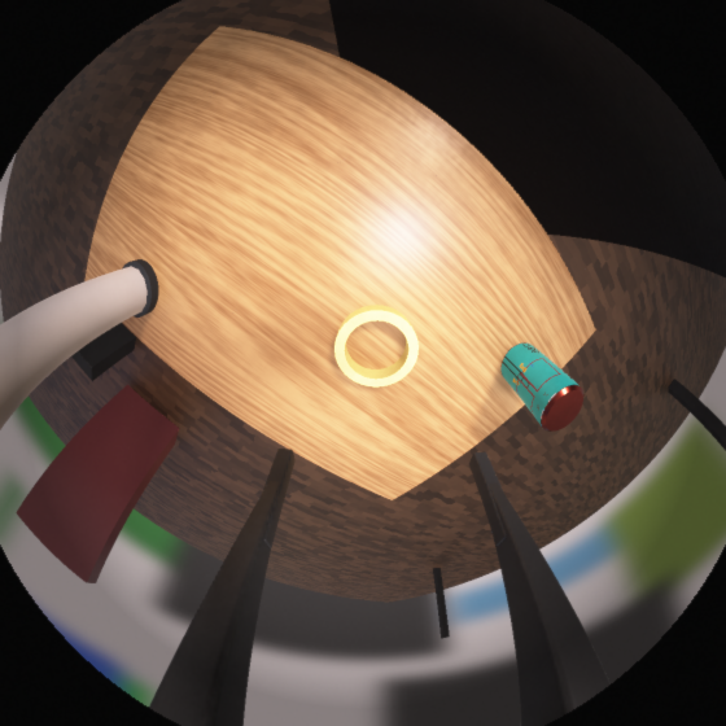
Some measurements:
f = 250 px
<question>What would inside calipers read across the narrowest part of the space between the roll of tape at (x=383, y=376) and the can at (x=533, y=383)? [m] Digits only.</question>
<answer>0.133</answer>
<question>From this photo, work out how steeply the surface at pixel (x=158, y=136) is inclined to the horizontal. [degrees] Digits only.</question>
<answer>0</answer>
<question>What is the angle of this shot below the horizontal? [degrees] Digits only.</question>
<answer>62</answer>
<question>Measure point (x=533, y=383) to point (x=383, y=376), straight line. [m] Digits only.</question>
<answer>0.187</answer>
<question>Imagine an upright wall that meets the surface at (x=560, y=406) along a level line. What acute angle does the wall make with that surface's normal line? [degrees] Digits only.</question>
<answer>1</answer>
